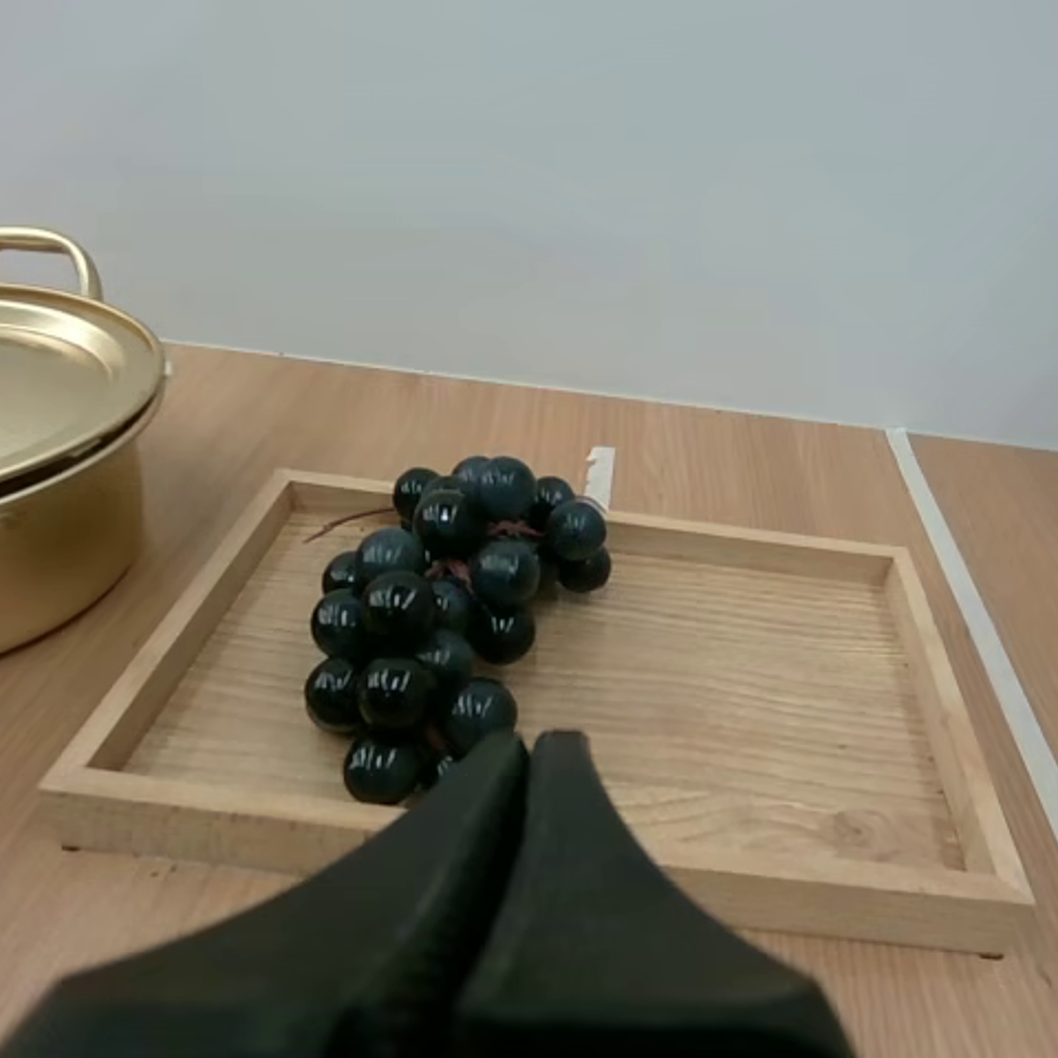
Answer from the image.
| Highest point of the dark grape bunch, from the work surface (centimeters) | 6.7 |
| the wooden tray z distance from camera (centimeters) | 28.7 |
